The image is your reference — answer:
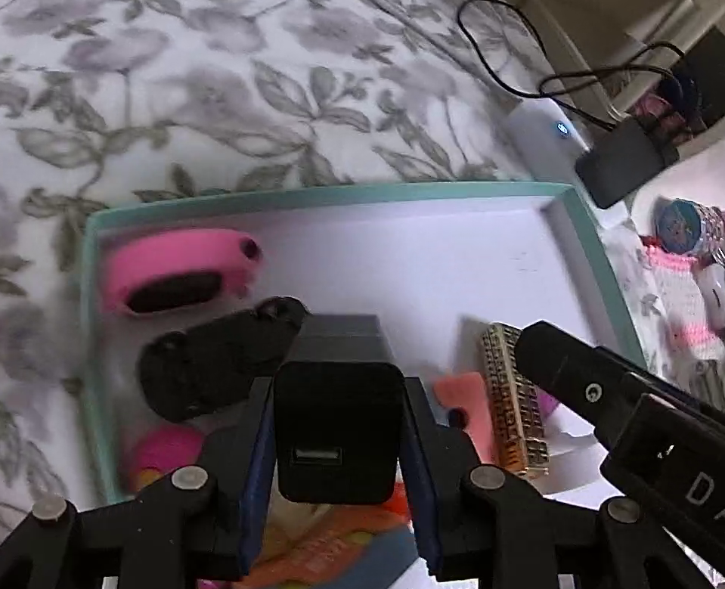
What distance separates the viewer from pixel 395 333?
9.20 inches

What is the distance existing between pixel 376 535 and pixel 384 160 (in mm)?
205

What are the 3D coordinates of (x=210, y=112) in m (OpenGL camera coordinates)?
(-0.086, 0.104, -0.242)

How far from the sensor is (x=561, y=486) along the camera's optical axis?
0.646 ft

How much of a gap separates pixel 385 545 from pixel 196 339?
10.7cm

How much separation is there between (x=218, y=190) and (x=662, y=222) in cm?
41.2

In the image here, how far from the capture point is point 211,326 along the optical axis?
175mm

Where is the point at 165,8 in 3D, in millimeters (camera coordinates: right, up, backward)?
(-138, 203, -263)

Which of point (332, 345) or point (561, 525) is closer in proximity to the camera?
point (561, 525)

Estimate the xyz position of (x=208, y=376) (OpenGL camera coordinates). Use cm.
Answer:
(-5.8, -3.2, -16.9)

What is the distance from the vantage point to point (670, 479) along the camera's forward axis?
67 millimetres

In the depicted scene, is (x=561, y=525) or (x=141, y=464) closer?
(x=561, y=525)

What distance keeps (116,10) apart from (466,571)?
14.10 inches

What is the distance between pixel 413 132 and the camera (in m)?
0.296

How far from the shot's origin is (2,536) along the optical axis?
0.132 metres

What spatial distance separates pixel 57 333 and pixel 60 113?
0.421ft

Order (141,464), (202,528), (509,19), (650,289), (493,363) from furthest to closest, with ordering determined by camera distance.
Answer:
(509,19)
(650,289)
(493,363)
(141,464)
(202,528)

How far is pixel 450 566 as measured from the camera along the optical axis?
6.7 centimetres

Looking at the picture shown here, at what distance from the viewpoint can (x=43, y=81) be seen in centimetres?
20.8

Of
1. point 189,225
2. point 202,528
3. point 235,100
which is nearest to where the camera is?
point 202,528

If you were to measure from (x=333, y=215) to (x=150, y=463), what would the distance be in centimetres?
14.9

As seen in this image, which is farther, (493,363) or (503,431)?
(493,363)

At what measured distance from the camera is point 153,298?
179 millimetres
